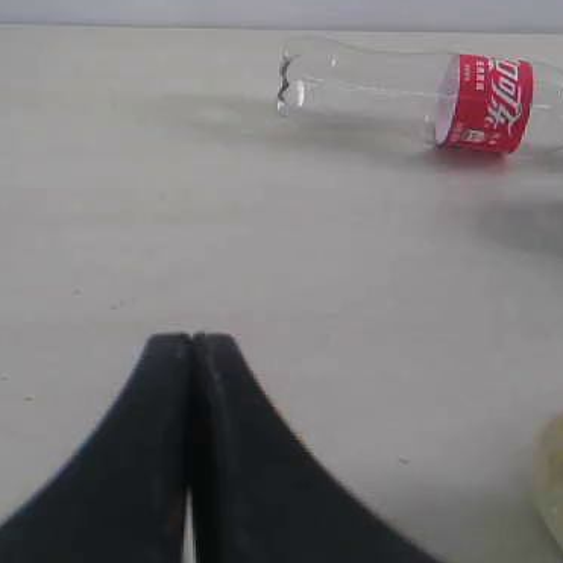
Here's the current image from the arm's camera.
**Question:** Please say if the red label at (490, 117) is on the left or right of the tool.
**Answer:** Right

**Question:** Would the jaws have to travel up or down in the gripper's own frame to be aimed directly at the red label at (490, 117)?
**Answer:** Down

